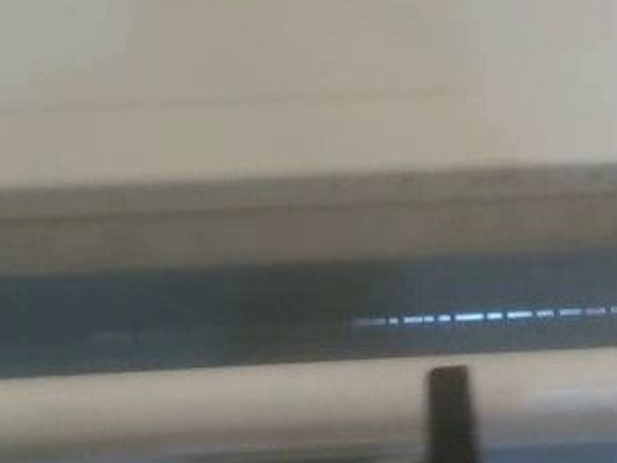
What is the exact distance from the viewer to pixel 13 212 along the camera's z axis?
0.302 m

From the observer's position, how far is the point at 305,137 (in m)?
0.296

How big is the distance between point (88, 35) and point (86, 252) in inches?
2.15

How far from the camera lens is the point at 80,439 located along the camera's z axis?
0.283 metres

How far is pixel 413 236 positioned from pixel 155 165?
2.65 inches

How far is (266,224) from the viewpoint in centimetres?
30.7

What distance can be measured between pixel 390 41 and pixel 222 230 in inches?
2.50

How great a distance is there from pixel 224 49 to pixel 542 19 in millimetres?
80

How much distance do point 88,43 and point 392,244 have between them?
0.091 metres

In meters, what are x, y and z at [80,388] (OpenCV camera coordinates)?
(-0.052, 0.036, 0.286)

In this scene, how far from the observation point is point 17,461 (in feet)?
0.945

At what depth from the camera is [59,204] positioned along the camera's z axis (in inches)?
11.81

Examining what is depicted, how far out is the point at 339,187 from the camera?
29.7cm

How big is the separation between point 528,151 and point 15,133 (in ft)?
0.405

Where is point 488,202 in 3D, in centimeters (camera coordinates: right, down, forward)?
(4.4, -0.7, 30.1)

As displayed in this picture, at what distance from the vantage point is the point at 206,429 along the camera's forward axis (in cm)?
28.2

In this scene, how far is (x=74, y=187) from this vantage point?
0.296 meters

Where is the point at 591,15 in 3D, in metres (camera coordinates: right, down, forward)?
(0.071, -0.055, 0.305)
